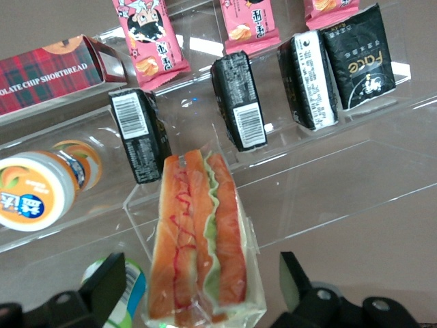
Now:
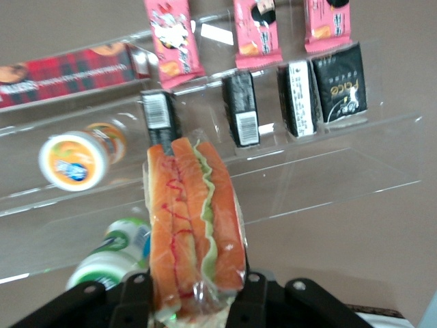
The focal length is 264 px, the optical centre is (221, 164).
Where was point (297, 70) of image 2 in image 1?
[305, 44]
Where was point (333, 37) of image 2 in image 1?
[339, 9]
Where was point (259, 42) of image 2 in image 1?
[251, 23]
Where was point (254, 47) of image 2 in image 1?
[246, 30]
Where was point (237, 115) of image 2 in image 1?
[234, 110]
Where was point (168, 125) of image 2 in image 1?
[147, 132]
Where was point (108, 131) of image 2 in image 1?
[77, 149]
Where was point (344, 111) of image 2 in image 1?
[368, 92]
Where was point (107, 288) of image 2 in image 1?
out of view
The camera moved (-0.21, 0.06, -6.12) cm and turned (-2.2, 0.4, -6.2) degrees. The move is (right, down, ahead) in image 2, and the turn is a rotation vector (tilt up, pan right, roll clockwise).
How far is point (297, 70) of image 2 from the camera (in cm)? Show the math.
In image 1: (305, 44)
Lens distortion: small
With the camera's turn undone = (305, 44) rotated by (2.2, -0.4, 6.2) degrees = (318, 42)
Shift in y = 42 - 70 = -28 px
Pixels from centre = 42 - 164 = -122 px
Depth = (focal length × move down - pixels from centre × move ahead) / shift = (264 × 0.06 - (-122) × (-6.12)) / (-28) = (15.84 - 746.64) / (-28) = -730.8 / (-28) = 26.1 cm
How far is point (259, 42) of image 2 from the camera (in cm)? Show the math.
In image 1: (251, 23)
Lens distortion: small
With the camera's turn undone = (251, 23) rotated by (2.2, -0.4, 6.2) degrees = (266, 14)
Shift in y = 14 - 42 = -28 px
Pixels from centre = 14 - 164 = -150 px
Depth = (focal length × move down - pixels from centre × move ahead) / shift = (264 × 0.06 - (-150) × (-6.12)) / (-28) = (15.84 - 918) / (-28) = -902.16 / (-28) = 32.2 cm
